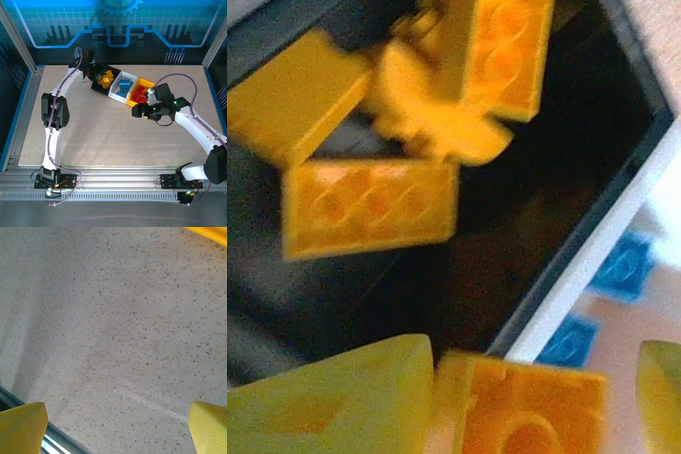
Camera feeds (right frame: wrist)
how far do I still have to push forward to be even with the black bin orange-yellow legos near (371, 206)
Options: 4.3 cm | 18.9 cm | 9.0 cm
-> 9.0 cm
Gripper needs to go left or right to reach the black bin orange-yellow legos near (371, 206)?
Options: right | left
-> left
